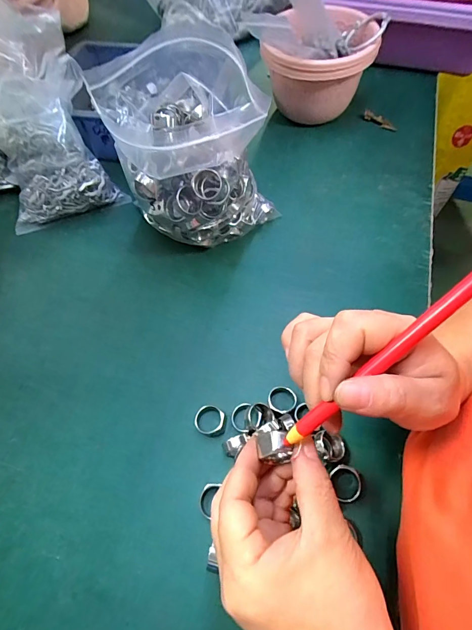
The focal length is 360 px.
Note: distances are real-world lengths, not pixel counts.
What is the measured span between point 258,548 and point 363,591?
0.165 feet

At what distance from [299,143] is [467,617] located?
0.51 m

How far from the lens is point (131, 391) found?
341 mm

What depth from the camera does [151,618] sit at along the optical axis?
0.26 m

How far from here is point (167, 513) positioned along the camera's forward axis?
29.1cm

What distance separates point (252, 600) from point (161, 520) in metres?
0.15

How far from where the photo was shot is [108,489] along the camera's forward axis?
29.9 centimetres

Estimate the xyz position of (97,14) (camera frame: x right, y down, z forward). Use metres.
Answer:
(-0.297, -0.643, 0.767)

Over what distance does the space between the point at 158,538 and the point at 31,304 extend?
27.6 centimetres

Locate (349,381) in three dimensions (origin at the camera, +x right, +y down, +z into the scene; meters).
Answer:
(0.056, 0.033, 0.176)

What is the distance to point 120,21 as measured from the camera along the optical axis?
764mm

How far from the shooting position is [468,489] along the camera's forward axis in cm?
19.5

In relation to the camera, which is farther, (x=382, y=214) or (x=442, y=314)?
(x=382, y=214)

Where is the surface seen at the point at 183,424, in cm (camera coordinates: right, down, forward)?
(-4.7, 9.9, 32.4)

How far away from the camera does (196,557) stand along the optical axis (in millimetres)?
276

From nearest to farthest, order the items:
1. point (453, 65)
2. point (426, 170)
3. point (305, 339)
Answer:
point (305, 339) < point (426, 170) < point (453, 65)

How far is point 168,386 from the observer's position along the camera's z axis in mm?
344

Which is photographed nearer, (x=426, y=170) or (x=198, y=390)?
(x=198, y=390)

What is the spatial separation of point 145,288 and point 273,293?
5.61 inches

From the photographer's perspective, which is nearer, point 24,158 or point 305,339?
point 305,339

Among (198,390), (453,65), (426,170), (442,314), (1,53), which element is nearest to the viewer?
(442,314)

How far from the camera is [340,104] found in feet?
1.56

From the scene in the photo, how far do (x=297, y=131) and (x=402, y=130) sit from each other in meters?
0.14
